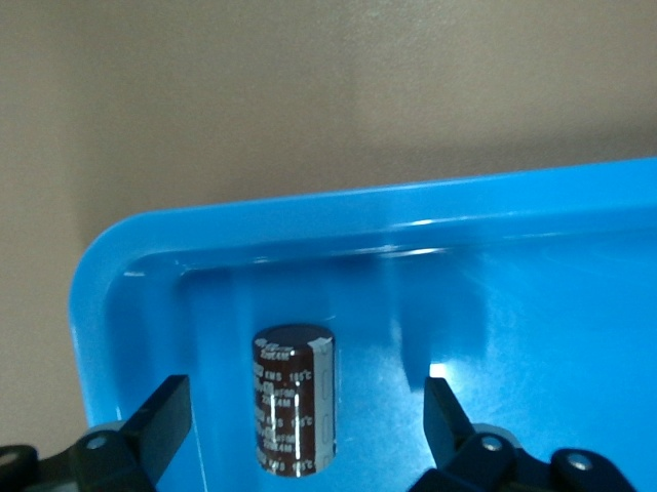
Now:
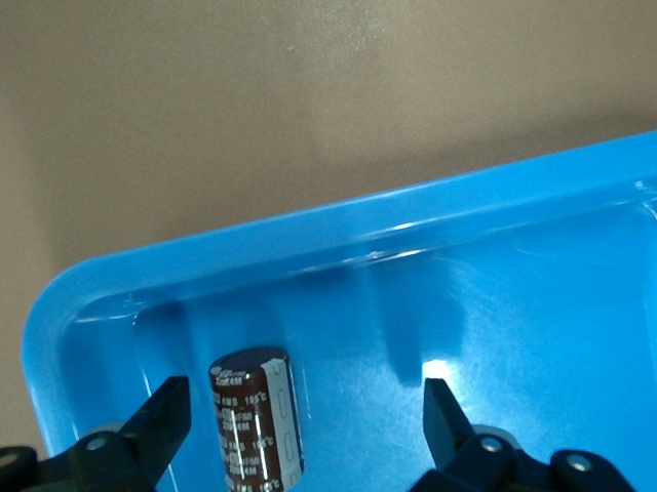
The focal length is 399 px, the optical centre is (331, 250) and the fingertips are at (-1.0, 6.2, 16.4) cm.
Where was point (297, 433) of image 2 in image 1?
[333, 416]
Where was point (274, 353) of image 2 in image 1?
[321, 332]
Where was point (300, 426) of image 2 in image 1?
[336, 409]
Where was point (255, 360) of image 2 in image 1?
[301, 337]
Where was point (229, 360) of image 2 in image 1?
[275, 333]
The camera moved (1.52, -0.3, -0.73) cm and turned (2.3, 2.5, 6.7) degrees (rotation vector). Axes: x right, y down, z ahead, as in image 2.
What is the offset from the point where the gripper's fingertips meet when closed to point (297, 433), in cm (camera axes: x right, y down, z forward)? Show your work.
In image 1: (333, 416)
Lens distortion: small
Corrected for the turn = (333, 416) rotated by (-2.3, -2.5, -6.7) degrees = (336, 435)
Shift in x = 336 - 297 = 39 px
Pixels from centre = 336 - 331 = 5 px
Depth = (focal length * move right - pixels from centre * move ahead) / shift = (399 * 1.52 - 5 * (-0.73)) / 39 = (606.48 - (-3.65)) / 39 = 610.13 / 39 = 15.6 cm
Right of the camera = (x - centre x) * depth / focal length = (297 - 331) * 15.6 / 399 = -1.3 cm
Down from the camera = (y - centre y) * depth / focal length = (433 - 250) * 15.6 / 399 = 7.2 cm
From the fingertips = (right, down, depth) - fingertips = (-1.3, 7.2, 15.6) - (-1.0, 6.2, 16.4) = (-0.3, 1.0, -0.8) cm
Between the fingers? yes
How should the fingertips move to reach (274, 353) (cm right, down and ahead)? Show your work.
In image 1: (321, 332)
Lens distortion: small
Corrected for the turn = (321, 332) rotated by (-2.3, -2.5, -6.7) degrees = (314, 351)
Shift in x = 314 - 274 = 40 px
Pixels from centre = 314 - 331 = -17 px
Depth = (focal length * move right - pixels from centre * move ahead) / shift = (399 * 1.52 - (-17) * (-0.73)) / 40 = (606.48 - 12.41) / 40 = 594.07 / 40 = 14.9 cm
Right of the camera = (x - centre x) * depth / focal length = (274 - 331) * 14.9 / 399 = -2.1 cm
Down from the camera = (y - centre y) * depth / focal length = (353 - 250) * 14.9 / 399 = 3.8 cm
From the fingertips = (right, down, depth) - fingertips = (-2.1, 3.8, 14.9) - (-1.0, 6.2, 16.4) = (-1.1, -2.4, -1.5) cm
Between the fingers? no
